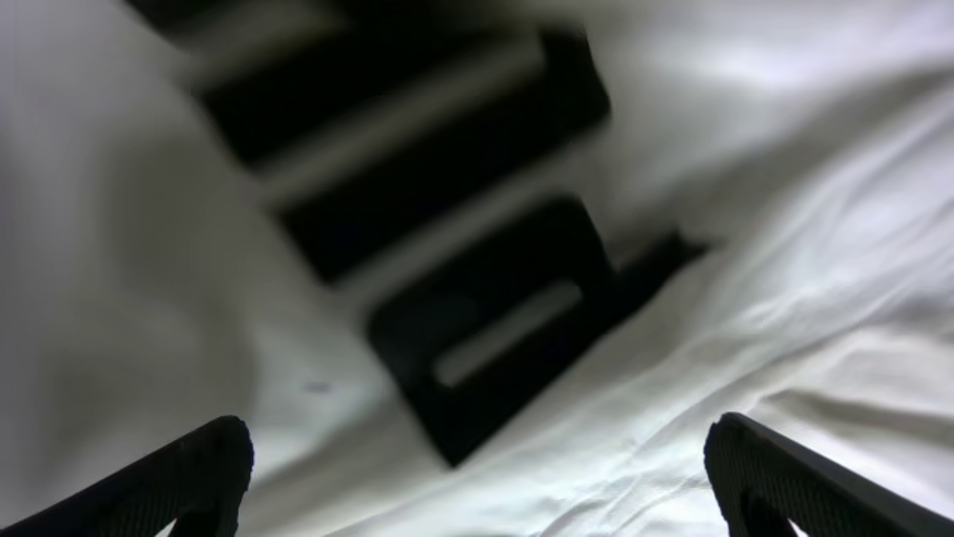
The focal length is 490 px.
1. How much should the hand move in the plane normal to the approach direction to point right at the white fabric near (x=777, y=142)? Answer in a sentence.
Move the gripper 0.081 meters right and 0.046 meters up.
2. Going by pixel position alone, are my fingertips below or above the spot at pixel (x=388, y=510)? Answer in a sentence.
In the camera image, the fingertips are above the spot at pixel (x=388, y=510).
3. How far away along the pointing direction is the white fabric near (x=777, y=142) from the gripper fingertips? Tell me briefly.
0.061 meters from the fingertips.
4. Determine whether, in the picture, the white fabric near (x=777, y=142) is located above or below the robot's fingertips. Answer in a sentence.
In the picture, the white fabric near (x=777, y=142) is above the robot's fingertips.
